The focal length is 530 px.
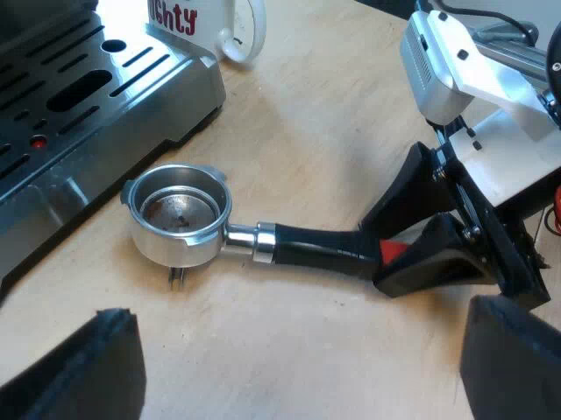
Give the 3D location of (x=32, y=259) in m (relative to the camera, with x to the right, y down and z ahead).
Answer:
(-0.166, 0.024, 0.350)

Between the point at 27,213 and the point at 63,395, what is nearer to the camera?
the point at 63,395

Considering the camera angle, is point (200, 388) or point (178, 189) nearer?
point (200, 388)

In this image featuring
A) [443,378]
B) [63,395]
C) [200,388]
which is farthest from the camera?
[443,378]

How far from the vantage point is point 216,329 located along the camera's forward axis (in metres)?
0.335

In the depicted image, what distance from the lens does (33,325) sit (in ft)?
1.053

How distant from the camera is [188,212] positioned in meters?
0.333

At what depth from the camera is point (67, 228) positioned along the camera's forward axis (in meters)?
0.369

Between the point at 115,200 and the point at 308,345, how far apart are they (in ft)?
0.580

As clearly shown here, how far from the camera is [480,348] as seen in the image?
0.110 metres

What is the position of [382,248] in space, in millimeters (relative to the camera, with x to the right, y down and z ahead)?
(62, 17, 349)

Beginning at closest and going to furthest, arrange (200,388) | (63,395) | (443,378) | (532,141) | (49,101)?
(63,395), (532,141), (200,388), (443,378), (49,101)

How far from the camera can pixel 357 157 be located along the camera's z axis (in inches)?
17.95

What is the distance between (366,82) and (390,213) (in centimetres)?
21.0

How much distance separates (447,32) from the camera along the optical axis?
286 mm

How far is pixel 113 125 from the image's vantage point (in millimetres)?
360

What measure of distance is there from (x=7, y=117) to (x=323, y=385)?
0.874 feet

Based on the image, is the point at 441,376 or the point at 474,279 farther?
the point at 441,376

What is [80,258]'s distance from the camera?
35.5 cm

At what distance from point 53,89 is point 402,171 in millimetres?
249

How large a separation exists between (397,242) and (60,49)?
0.948 ft

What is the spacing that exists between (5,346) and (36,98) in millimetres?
167

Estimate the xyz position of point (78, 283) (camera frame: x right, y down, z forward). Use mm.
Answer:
(-134, 39, 343)
